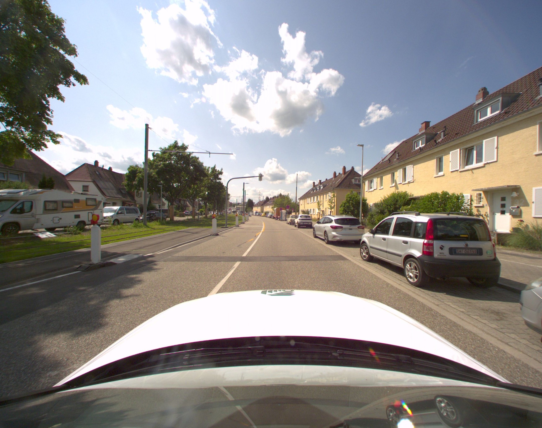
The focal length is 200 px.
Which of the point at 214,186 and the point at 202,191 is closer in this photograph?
the point at 202,191

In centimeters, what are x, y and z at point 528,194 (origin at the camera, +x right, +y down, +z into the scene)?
(1176, -82, 941)

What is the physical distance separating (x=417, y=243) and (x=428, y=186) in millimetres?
14516

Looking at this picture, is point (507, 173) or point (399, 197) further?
point (399, 197)

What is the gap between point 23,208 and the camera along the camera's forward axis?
1165cm

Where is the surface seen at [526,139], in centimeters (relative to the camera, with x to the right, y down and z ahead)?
(1182, -342, 955)

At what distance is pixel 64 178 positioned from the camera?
95.8ft

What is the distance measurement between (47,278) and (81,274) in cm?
62

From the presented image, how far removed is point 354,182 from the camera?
37.7 meters

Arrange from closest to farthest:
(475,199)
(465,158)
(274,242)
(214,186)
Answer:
(274,242), (475,199), (465,158), (214,186)

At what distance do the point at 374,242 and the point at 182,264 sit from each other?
585 centimetres

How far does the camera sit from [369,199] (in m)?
25.0

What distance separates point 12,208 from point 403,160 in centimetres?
2703

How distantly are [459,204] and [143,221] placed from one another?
2690cm

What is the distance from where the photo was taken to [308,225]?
2189cm

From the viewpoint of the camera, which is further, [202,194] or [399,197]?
[202,194]

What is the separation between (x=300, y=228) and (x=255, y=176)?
7448 millimetres

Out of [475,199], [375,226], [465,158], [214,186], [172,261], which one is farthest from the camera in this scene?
[214,186]

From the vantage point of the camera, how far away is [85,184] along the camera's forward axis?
3425cm

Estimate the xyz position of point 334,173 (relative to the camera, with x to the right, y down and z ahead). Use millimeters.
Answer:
(13684, -8960, 46441)

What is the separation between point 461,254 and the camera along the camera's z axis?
13.0ft

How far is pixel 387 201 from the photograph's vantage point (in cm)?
1747

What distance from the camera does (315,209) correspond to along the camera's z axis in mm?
49046
